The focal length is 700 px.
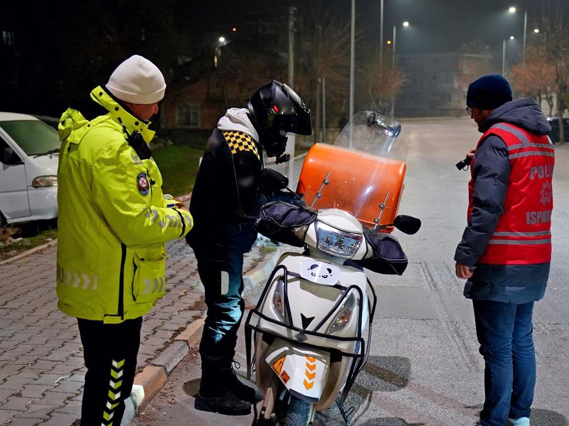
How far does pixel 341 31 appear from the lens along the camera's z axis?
46.7m

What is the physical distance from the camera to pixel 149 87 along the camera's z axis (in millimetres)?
3312

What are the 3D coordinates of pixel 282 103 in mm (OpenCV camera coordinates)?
(-12, -661, 4231)

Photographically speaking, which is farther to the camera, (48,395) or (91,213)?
(48,395)

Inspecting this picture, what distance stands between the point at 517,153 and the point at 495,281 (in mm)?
708

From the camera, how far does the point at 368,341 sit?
152 inches

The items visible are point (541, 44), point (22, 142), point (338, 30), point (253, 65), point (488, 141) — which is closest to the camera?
point (488, 141)

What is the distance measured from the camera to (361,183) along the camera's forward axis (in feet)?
13.4

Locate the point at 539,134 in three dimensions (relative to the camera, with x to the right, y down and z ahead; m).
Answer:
(1.39, -0.43, 3.83)

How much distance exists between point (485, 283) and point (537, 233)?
40 centimetres

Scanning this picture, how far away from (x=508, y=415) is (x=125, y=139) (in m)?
2.68

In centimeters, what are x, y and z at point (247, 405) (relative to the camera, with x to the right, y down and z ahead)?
(-23, 121, 440)

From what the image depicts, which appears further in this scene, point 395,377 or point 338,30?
point 338,30

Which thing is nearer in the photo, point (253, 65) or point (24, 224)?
point (24, 224)

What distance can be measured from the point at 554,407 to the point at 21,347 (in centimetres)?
381

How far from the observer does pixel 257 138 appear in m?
4.26

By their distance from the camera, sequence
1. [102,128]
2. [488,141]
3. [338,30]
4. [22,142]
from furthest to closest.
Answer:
1. [338,30]
2. [22,142]
3. [488,141]
4. [102,128]

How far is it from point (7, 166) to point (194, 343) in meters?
6.50

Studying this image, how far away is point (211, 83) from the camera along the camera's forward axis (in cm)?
4582

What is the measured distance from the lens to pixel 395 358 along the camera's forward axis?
545 centimetres

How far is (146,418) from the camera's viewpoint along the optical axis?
4298 millimetres

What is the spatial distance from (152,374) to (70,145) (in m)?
2.08

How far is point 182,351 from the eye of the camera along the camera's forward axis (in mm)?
5340
